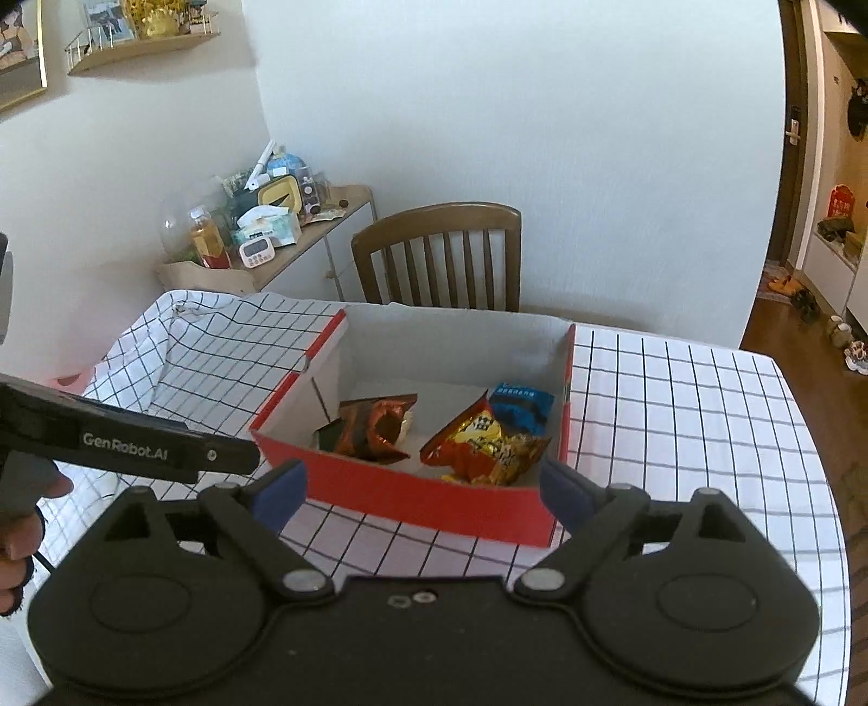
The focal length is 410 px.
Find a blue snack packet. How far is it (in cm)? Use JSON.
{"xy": [519, 408], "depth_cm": 41.2}
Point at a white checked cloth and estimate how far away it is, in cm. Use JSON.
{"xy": [667, 417], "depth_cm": 41.9}
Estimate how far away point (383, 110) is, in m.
1.019
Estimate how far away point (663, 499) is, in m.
0.343
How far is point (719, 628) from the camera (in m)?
0.037
